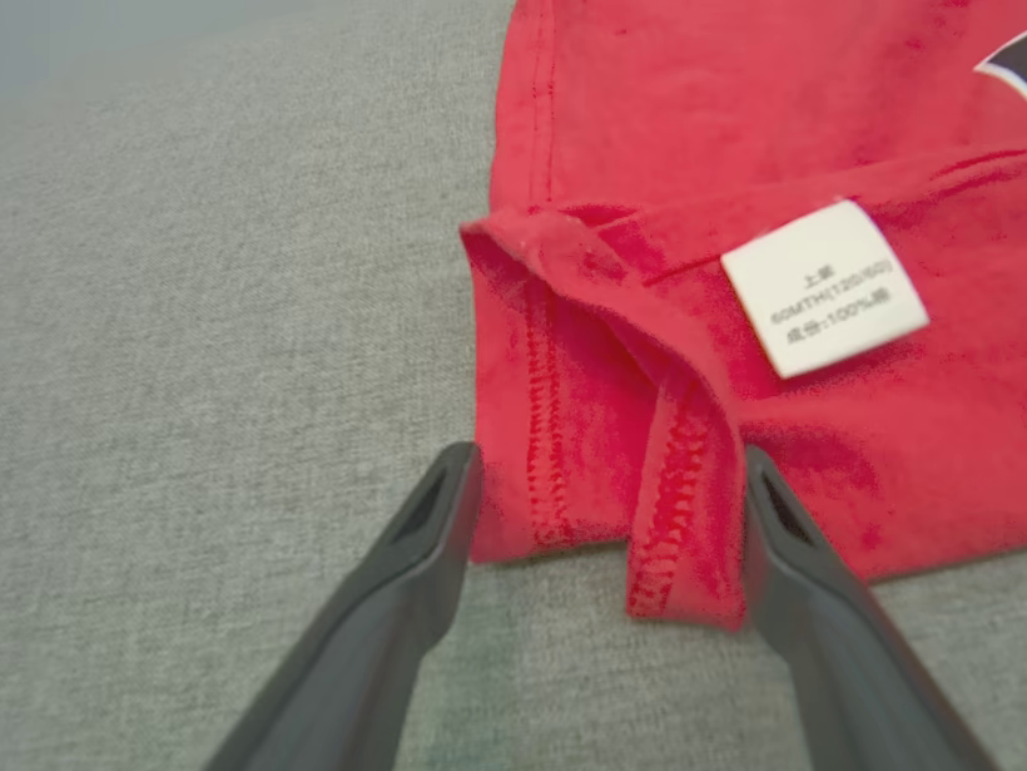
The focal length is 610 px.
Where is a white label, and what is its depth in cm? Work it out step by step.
Location: (817, 273)
Edge pixels: (752, 324), (894, 256)
Size in pixels = sqrt((894 - 752)^2 + (324 - 256)^2) = 157 px
Physical size ≈ 2.6 cm
Depth = focal length * physical size / size in pixels = 610 * 2.6 / 157 = 10.1 cm
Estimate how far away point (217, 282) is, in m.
0.158
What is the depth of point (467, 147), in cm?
17.5
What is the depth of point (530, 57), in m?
0.191
